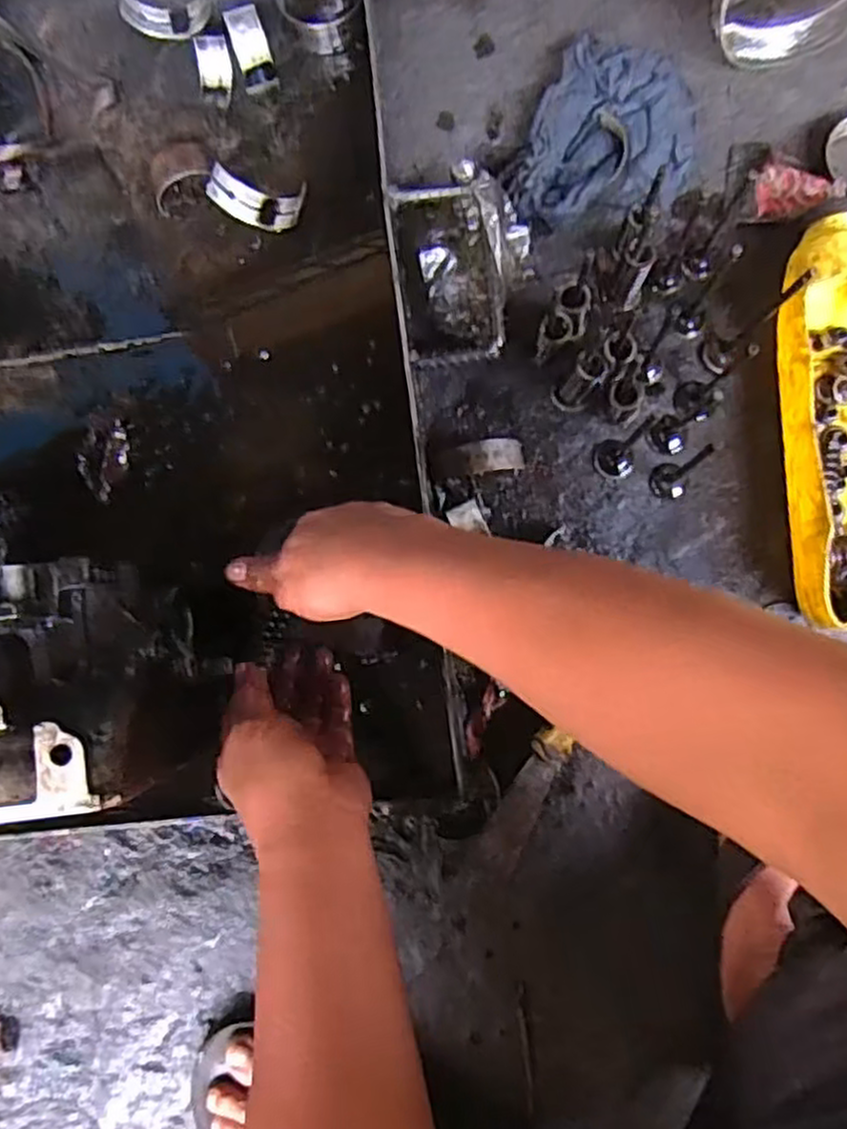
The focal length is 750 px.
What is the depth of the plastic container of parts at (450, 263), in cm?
55.7
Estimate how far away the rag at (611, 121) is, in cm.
57.6
